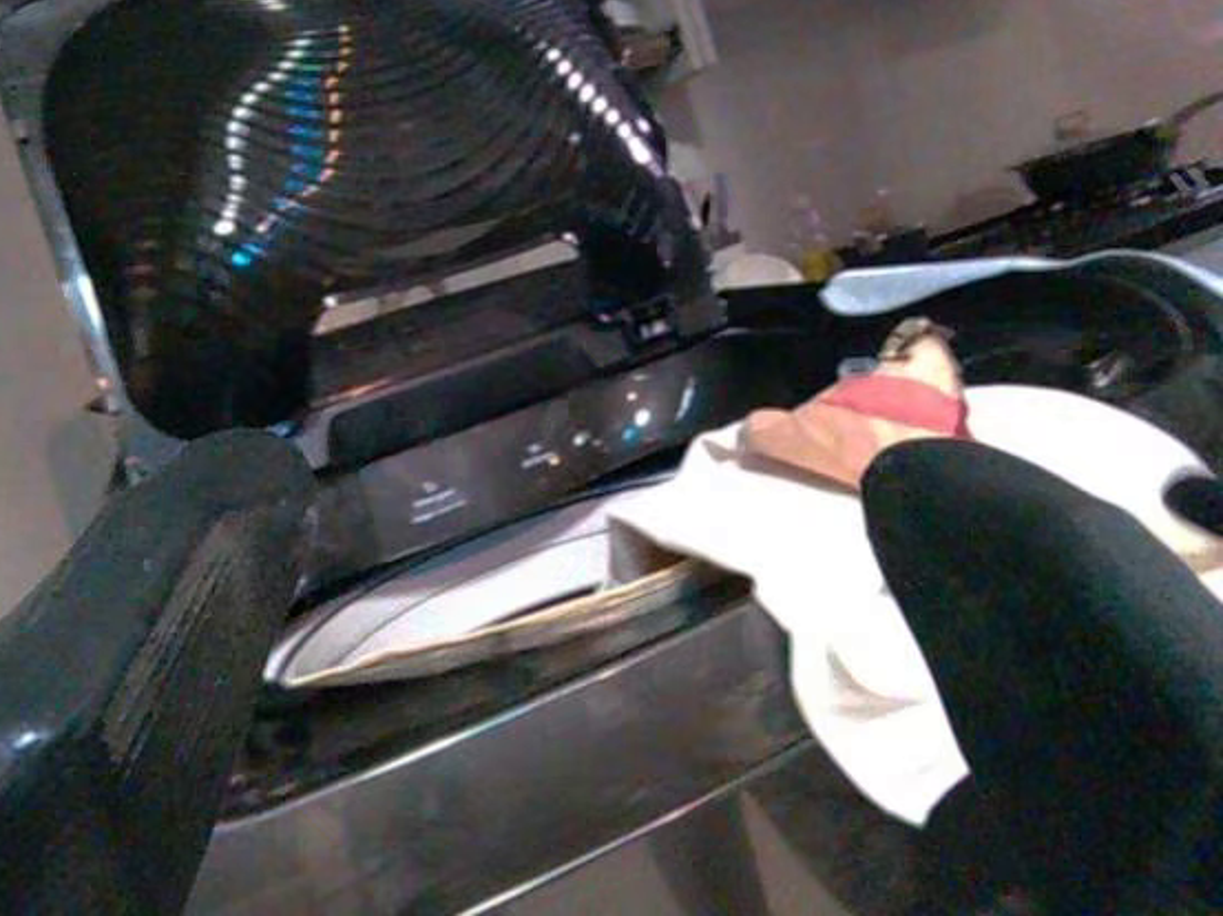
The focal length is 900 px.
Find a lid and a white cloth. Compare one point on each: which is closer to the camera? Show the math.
Lid: pixel (301, 118), depth ≈ 64.6 cm
White cloth: pixel (733, 512), depth ≈ 35.5 cm
Compare the depths: 35.5 < 64.6
Answer: white cloth
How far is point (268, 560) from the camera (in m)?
0.09
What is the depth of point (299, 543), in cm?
10.3
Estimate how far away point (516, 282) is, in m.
0.75
